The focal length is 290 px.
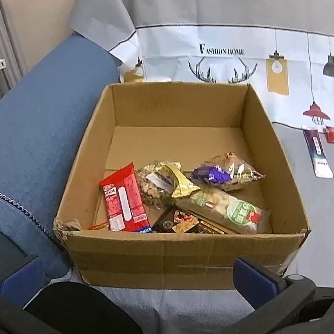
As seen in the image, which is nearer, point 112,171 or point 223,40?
point 112,171

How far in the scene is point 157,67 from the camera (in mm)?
763

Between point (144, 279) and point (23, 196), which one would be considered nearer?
point (23, 196)

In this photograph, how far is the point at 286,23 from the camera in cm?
68.3

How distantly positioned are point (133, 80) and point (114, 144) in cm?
27.4

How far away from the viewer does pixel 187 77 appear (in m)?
0.77

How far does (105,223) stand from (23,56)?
944 mm

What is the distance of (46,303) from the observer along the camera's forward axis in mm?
348

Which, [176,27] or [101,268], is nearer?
[101,268]

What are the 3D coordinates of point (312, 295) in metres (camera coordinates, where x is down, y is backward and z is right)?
(0.044, -0.086, 0.052)

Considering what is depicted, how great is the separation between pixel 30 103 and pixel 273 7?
0.66 metres

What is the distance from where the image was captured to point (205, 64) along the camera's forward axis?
75.2cm

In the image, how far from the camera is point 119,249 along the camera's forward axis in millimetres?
302

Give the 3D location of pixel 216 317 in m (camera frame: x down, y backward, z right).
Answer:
(0.200, -0.350, 0.070)

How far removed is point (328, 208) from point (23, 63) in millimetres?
1142

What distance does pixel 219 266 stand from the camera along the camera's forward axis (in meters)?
0.32

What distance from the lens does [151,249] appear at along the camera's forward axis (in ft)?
0.98
